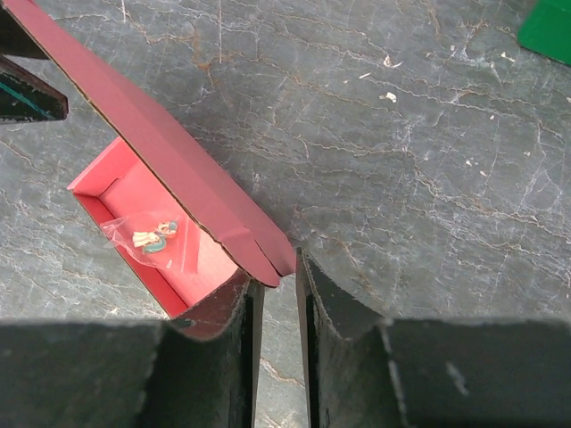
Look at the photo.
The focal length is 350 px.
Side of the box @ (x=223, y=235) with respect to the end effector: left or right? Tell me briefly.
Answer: Compared with the jaws, the box @ (x=223, y=235) is off to the left.
